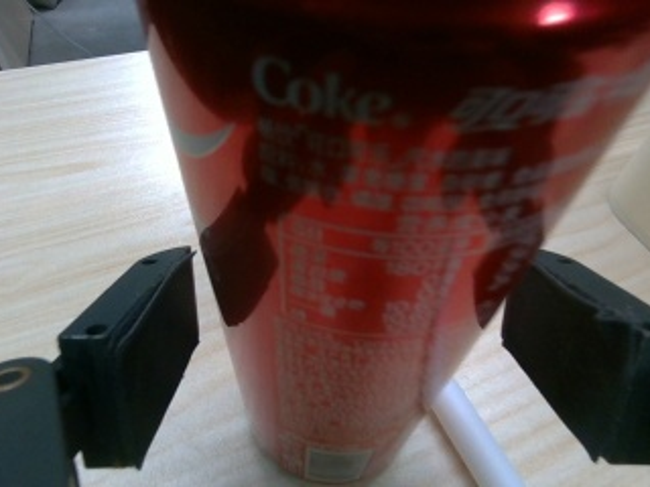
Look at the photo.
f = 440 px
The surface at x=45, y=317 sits 16.6 cm from the camera.
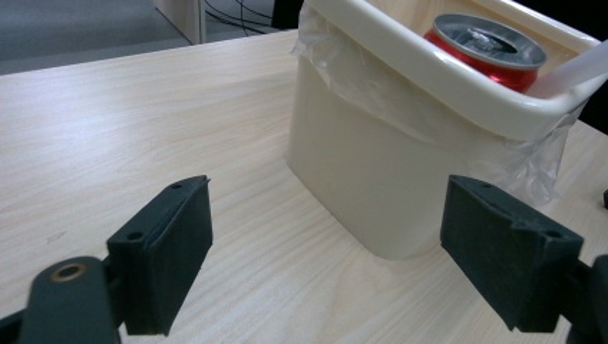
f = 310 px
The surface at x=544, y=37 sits 22.2 cm from the camera.
